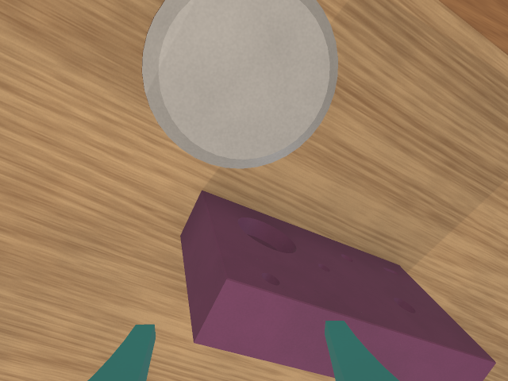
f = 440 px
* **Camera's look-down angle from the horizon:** 65 deg
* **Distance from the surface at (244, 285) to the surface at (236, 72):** 9.5 cm
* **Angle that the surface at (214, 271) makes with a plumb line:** 0 deg
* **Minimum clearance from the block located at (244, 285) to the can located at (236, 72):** 5.7 cm
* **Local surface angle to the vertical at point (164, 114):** 46 deg
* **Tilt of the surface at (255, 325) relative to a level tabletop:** 0 deg
